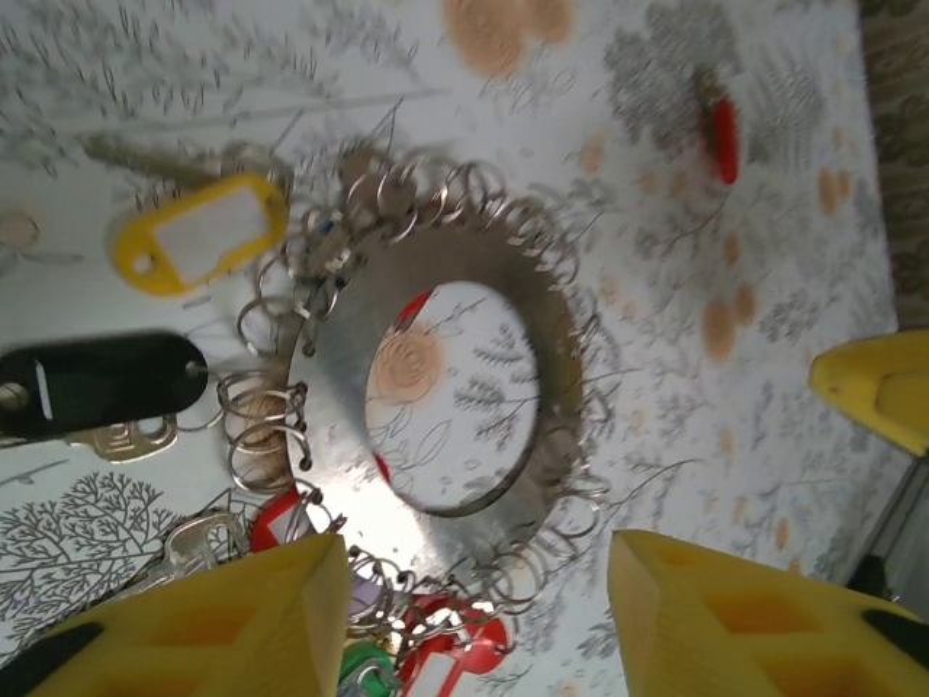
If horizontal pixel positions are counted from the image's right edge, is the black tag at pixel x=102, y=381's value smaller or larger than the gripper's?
Larger.
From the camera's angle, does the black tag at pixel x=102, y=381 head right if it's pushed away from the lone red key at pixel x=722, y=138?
No.
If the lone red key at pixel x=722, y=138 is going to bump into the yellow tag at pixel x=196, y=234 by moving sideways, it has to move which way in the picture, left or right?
Left.
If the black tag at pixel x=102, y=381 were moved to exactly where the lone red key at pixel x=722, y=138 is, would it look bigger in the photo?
No.
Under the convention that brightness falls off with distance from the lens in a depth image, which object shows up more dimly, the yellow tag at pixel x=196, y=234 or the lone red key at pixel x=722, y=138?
The lone red key.
